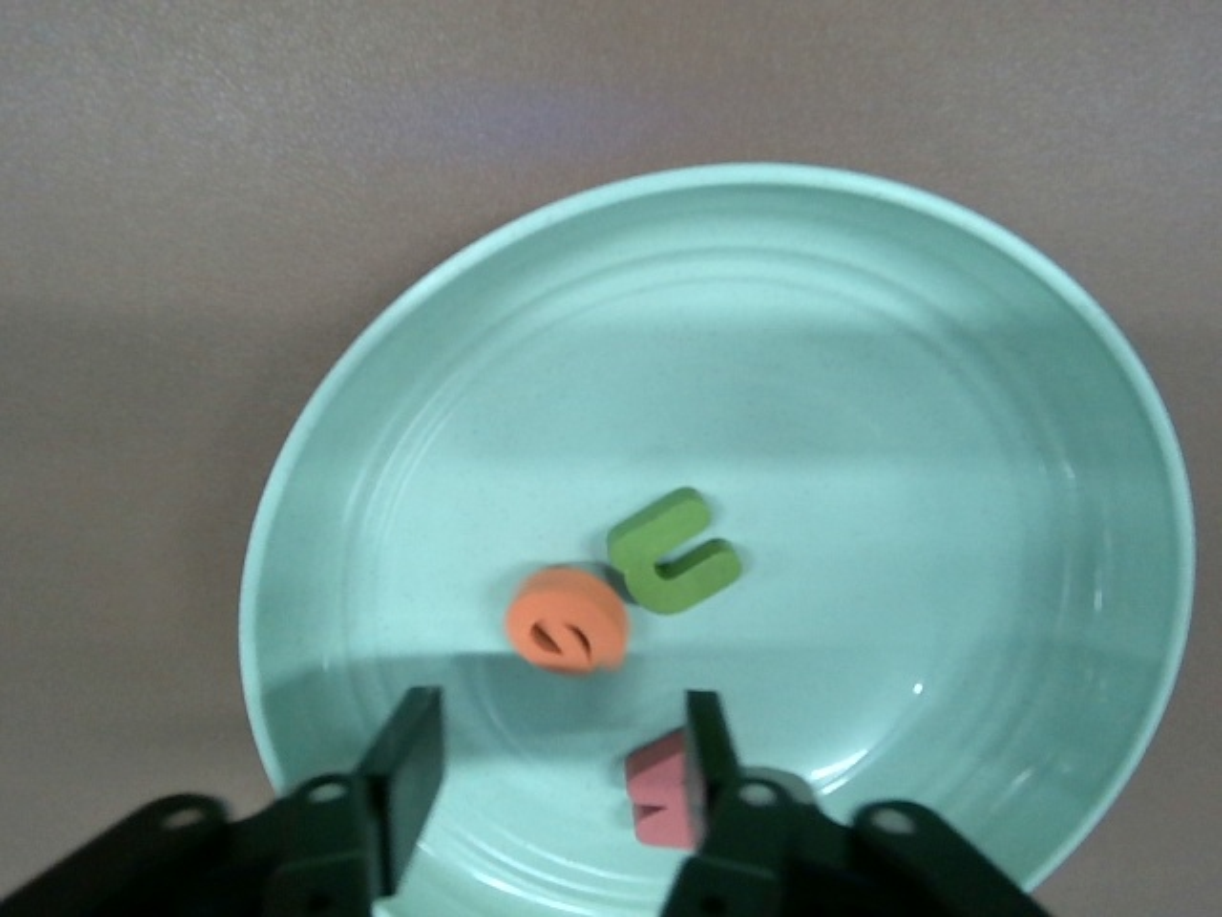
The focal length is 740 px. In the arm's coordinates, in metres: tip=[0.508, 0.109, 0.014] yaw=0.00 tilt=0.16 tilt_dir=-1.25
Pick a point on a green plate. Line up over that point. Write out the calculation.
Green plate: pixel (923, 438)
Going straight down, the gripper lands at: (567, 692)
Offset right in the picture ≈ 0.081 m
Offset up in the picture ≈ 0.061 m
Picture right, in the arm's axes = (cos(yaw), sin(yaw)) = (cos(0.00), sin(0.00)) = (1.000, 0.000)
Picture up, in the arm's axes = (-sin(yaw), cos(yaw)) = (0.000, 1.000)
Move = offset right · picture right + offset up · picture up = 0.081 · (1.000, 0.000) + 0.061 · (0.000, 1.000) = (0.081, 0.061) m
New position = tip + move = (0.508, 0.109) + (0.081, 0.061) = (0.589, 0.170) m
Length of the move = √(0.081² + 0.061²) = 0.101 m
Already lined up (within 0.02 m)? 0.101 ≥ 0.02, so no
